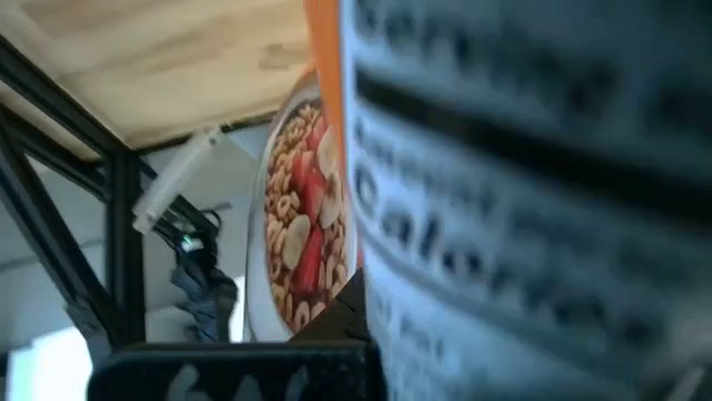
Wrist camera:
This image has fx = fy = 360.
What's the straight distance from the surface at (67, 267) over to the surface at (284, 211)?

~264 mm

Quick one: the surface at (67, 267) nearer the lens than the surface at (197, 289)?

yes

Give me the range from the camera to the surface at (100, 118).

~398 mm

Which is the far one, the surface at (284, 211) or the surface at (49, 55)?

the surface at (49, 55)

What is the depth value of the surface at (68, 275)?

~303 mm

